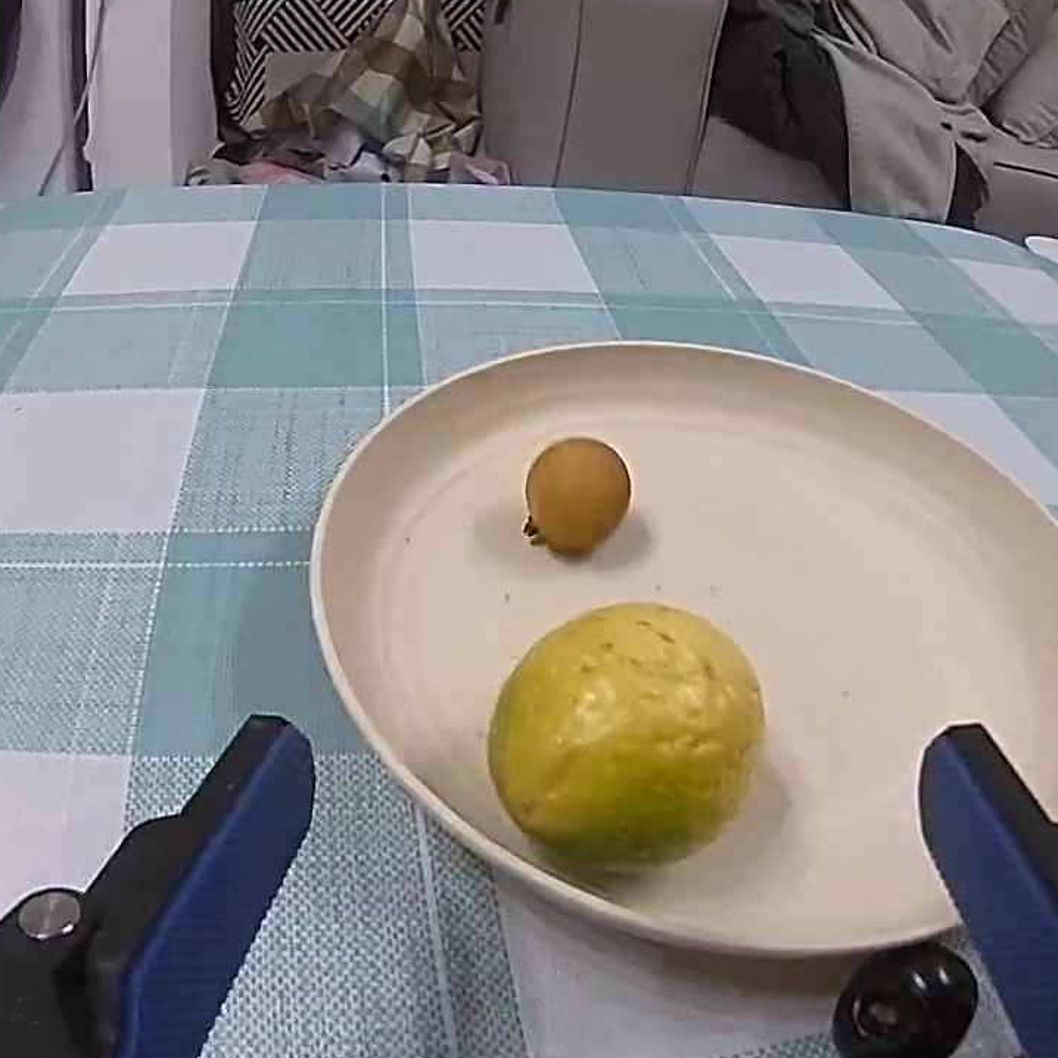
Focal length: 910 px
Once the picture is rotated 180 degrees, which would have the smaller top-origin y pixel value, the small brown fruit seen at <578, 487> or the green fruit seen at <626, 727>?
the green fruit
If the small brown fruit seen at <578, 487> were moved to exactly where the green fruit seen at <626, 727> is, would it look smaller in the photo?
no
